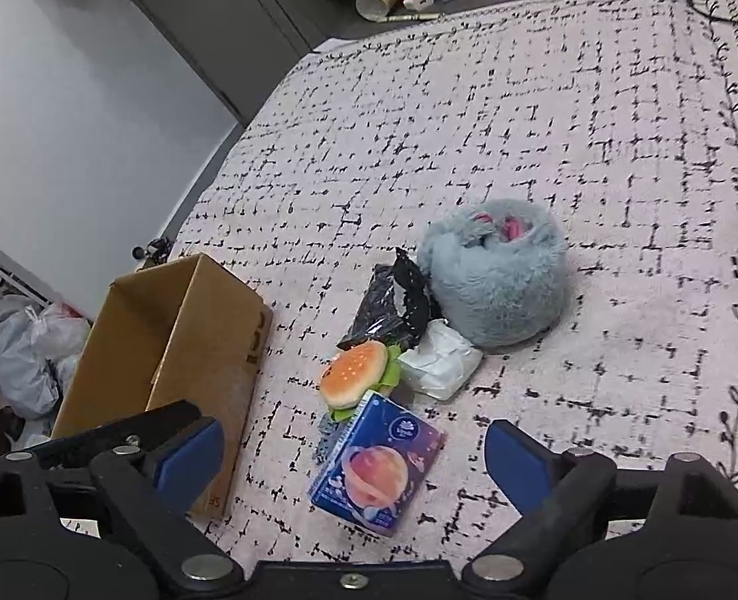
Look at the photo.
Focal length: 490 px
Work out how far the surface at 109,333 is from the camera's viewpoint.
A) 449 mm
B) 199 mm
C) 299 mm
Answer:
A
What is the distance between the camera and the surface at 520,189?
A) 755 mm
B) 1548 mm
C) 368 mm
D) 3173 mm
Answer:
C
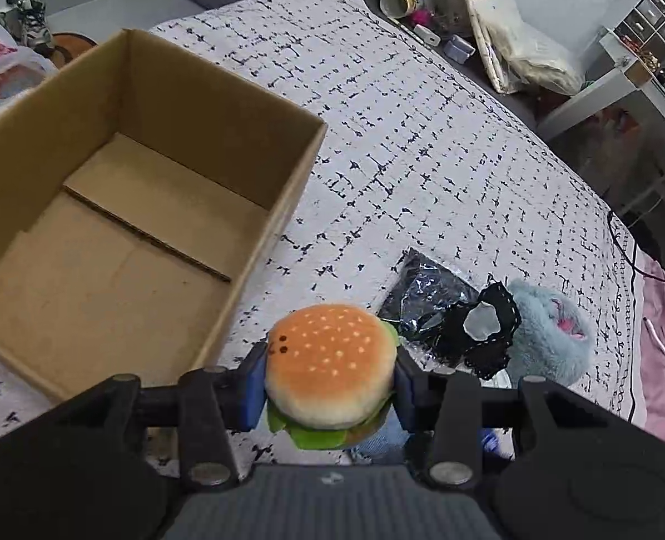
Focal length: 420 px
Work out how far the surface at 249,33 is from the camera's viewpoint.
A) 235 mm
B) 405 mm
Answer:
B
What is the distance between the camera and the surface at 646,233?
A) 1718 mm
B) 950 mm
C) 290 mm
D) 525 mm
Answer:
B
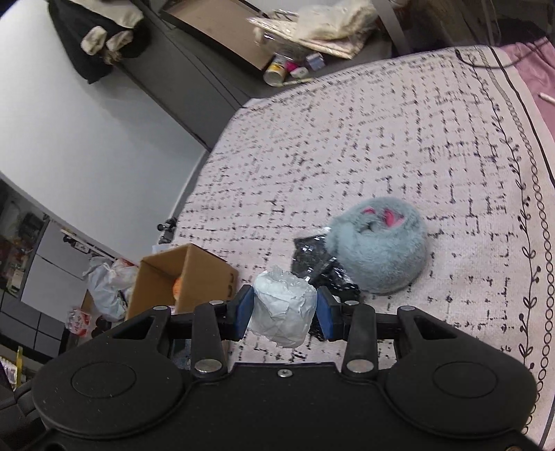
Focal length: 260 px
Work out how far the surface at 432,83 is from the camera's viewpoint.
A) 228 mm
B) 325 mm
C) 465 mm
Answer:
B
What is the distance between the camera and the surface at 128,80?
A) 1710 mm
B) 1189 mm
C) 575 mm
D) 827 mm
Answer:
B
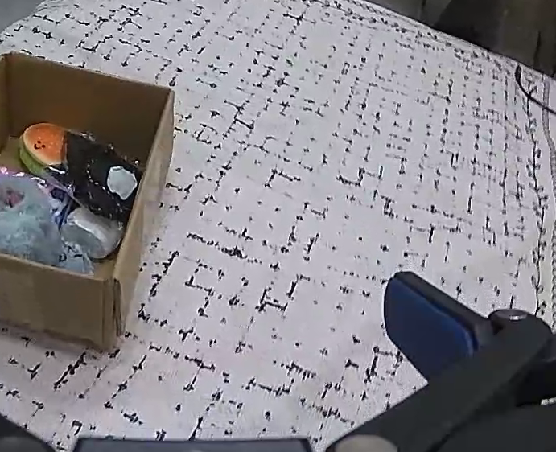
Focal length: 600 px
Work out how far the surface at 16,315 is from the camera's viewpoint.
A) 380 mm
B) 225 mm
C) 641 mm
D) 133 mm
Answer:
A
What is the distance between the camera and the surface at 467,18?
A) 1145 mm
B) 2367 mm
C) 1646 mm
Answer:
A
